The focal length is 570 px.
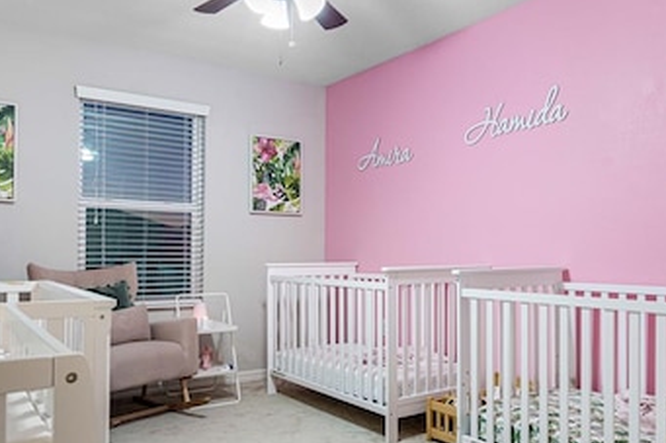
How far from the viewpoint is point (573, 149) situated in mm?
2792

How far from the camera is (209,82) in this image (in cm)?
407

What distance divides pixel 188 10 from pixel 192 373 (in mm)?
2033

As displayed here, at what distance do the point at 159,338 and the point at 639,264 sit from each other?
263 cm

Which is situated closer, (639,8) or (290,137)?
(639,8)

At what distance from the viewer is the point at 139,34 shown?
11.7ft

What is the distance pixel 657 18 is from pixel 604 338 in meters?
1.50

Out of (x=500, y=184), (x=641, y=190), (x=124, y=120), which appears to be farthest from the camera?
(x=124, y=120)

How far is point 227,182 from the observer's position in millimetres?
4101

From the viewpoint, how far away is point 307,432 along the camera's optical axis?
9.60 feet

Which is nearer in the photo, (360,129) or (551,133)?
(551,133)

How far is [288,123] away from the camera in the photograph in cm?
440

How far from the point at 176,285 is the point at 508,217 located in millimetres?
2269

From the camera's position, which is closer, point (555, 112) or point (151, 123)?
point (555, 112)

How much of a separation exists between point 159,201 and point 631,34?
295 cm

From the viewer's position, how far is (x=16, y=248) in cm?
339

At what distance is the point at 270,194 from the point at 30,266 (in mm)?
1662

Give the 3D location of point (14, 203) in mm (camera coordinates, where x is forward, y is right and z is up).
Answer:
(3389, -1845, 92)

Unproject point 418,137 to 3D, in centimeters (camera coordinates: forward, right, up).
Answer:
(369, 56, 53)

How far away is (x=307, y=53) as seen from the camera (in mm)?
3808

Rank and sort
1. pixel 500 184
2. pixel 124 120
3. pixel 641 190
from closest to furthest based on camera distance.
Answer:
pixel 641 190
pixel 500 184
pixel 124 120

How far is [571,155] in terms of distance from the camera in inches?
110

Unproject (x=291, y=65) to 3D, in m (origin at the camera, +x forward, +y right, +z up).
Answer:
(4.06, -0.28, 1.08)
